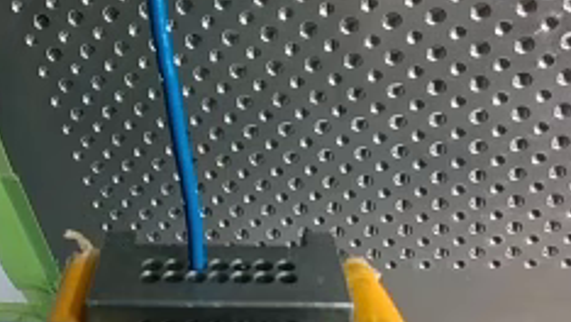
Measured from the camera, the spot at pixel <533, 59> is 14.6in away.
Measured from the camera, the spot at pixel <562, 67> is 14.7in away.
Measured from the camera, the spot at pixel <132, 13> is 14.7in away.
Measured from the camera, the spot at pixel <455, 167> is 16.4in away.
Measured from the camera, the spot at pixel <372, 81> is 15.2in away.
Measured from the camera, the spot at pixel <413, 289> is 19.0in away.
